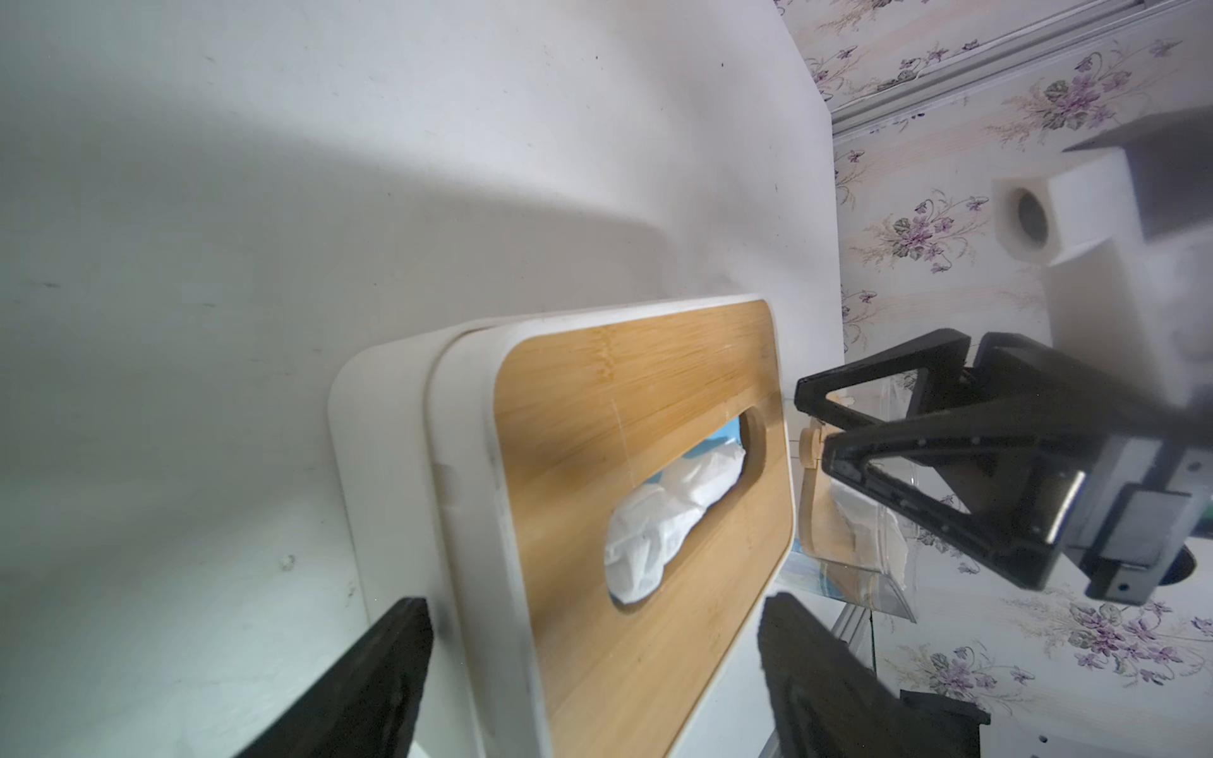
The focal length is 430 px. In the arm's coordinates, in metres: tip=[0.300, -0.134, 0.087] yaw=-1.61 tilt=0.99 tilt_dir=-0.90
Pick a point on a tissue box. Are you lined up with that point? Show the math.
Tissue box: at (503, 427)
Going straight down, the gripper lands at: (592, 611)
Gap right in the picture: about -0.027 m
Gap up in the picture: about 0.039 m
Picture right, in the arm's axes = (cos(yaw), sin(yaw)) = (cos(-1.61), sin(-1.61)) = (-0.039, -0.999)
Picture up, in the arm's axes = (-sin(yaw), cos(yaw)) = (0.999, -0.039)
Move = gap right * picture right + gap up * picture up = -0.027 * (-0.039, -0.999) + 0.039 * (0.999, -0.039) = (0.040, 0.025) m
Goal = tip + move = (0.300, -0.134) + (0.040, 0.025) = (0.340, -0.109) m
Length of the move = sqrt(0.040^2 + 0.025^2) = 0.047 m
Lined up (within 0.02 m)? 0.047 >= 0.02, so no
